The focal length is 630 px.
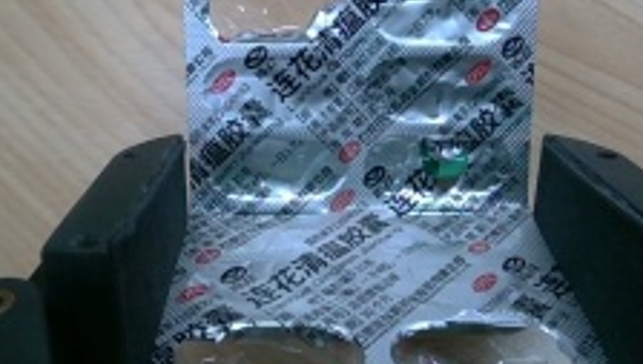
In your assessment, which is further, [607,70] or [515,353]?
[607,70]

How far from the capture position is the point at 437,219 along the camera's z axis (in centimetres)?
8.9

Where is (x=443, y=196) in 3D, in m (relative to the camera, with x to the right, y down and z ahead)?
(0.018, 0.002, 0.091)

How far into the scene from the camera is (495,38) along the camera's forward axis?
86 millimetres

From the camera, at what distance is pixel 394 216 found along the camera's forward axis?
9.0 centimetres

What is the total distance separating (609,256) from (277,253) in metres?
0.041

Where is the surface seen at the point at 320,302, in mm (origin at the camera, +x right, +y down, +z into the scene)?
(0, 15, 78)

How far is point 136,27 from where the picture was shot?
0.441 ft

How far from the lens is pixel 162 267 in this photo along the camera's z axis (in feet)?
0.258

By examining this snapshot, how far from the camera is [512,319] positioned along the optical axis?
0.254 ft

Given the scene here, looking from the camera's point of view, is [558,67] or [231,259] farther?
[558,67]

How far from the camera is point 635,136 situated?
12.8 cm

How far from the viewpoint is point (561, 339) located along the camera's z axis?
0.076 meters

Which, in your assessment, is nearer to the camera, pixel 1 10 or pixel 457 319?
pixel 457 319

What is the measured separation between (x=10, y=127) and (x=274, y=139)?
0.070m

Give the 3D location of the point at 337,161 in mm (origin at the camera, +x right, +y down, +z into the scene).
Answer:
(2, -3, 89)

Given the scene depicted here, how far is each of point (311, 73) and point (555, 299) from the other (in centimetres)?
4.4

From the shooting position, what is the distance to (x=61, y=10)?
0.136m

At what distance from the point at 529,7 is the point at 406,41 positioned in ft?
0.058

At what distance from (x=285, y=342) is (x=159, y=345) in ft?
0.050
